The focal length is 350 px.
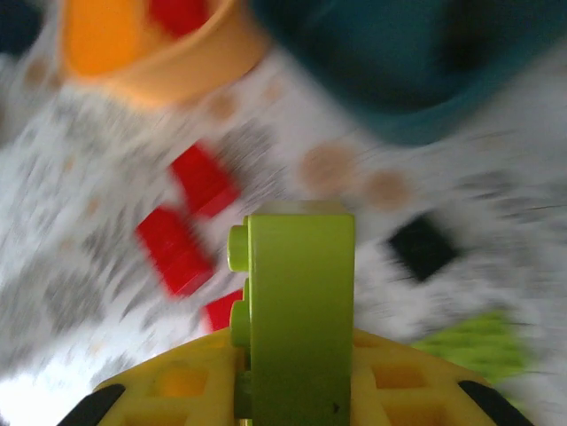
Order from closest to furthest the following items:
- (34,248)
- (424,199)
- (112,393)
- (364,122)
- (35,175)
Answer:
(112,393), (364,122), (424,199), (34,248), (35,175)

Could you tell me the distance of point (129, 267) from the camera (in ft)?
0.911

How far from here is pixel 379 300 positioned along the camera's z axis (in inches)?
8.14

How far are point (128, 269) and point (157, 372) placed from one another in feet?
0.766

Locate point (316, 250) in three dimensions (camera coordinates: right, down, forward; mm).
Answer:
(6, 7, 64)

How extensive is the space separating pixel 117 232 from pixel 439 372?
28.3 centimetres

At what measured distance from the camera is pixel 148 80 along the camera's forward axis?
0.789 ft

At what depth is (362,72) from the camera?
0.237 metres

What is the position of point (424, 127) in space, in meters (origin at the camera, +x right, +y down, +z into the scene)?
(0.068, -0.042, 0.168)

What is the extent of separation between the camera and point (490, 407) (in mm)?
55

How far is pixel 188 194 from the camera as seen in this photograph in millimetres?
243

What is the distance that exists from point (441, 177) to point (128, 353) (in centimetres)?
25.4

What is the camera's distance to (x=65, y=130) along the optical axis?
0.342m

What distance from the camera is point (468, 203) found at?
20.1cm

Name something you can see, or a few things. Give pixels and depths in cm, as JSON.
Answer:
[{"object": "green brick", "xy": [297, 311], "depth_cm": 6.5}]

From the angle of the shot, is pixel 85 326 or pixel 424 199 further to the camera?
pixel 85 326

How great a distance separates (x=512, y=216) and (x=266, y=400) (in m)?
0.183

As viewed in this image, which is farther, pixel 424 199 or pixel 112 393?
pixel 424 199
